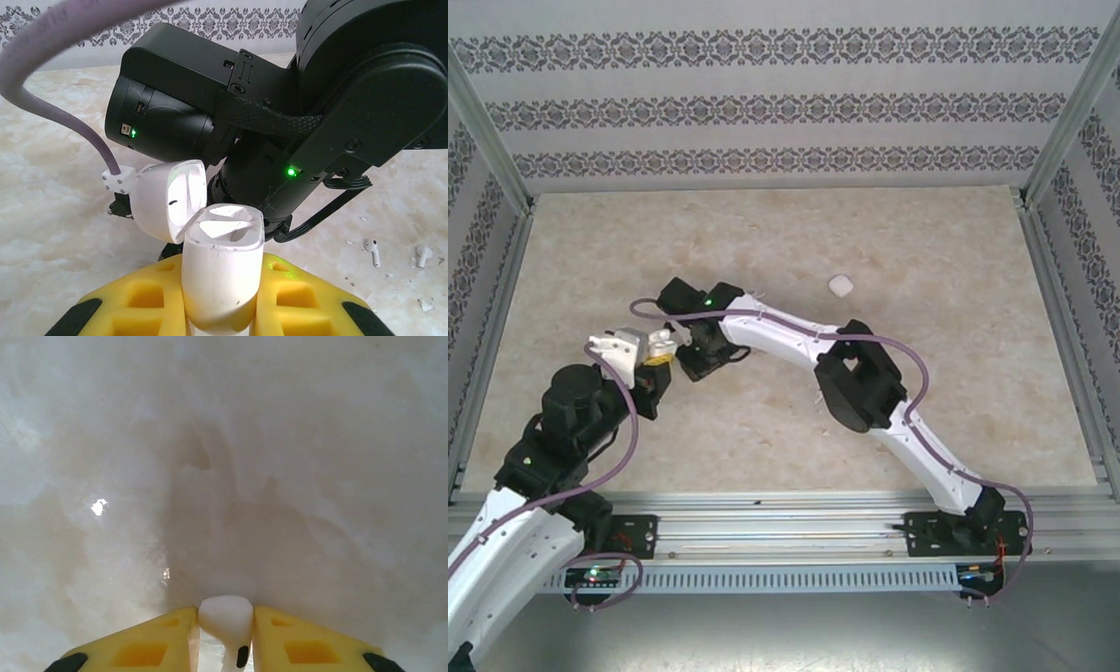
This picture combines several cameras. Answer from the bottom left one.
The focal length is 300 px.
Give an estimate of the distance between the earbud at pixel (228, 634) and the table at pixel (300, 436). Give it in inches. 2.4
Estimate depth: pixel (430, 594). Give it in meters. 0.082
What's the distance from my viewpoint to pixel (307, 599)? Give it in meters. 0.089
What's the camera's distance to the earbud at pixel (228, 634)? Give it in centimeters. 8.7
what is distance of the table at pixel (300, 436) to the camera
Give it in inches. 3.1
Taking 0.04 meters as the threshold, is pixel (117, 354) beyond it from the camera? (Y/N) Y
